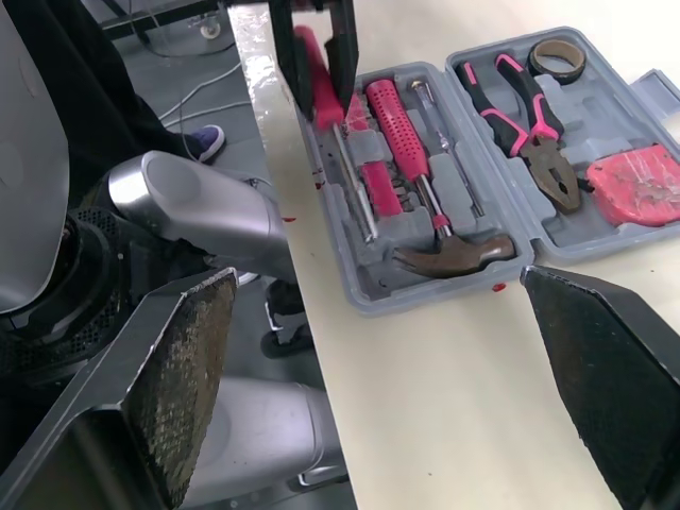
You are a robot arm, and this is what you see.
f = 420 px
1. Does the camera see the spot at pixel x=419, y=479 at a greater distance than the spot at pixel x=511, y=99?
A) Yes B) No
B) No
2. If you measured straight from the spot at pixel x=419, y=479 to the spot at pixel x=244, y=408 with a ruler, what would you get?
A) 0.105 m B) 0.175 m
B) 0.175 m
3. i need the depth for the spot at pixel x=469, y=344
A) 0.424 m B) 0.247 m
B) 0.247 m
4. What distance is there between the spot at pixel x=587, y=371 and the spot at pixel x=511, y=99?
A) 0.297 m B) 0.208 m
A) 0.297 m
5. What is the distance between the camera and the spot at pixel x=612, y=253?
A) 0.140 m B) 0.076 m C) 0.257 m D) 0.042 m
C) 0.257 m
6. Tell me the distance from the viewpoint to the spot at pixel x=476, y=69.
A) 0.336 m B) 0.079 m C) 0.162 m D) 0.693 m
A) 0.336 m
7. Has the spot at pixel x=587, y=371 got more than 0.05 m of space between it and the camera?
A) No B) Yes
B) Yes
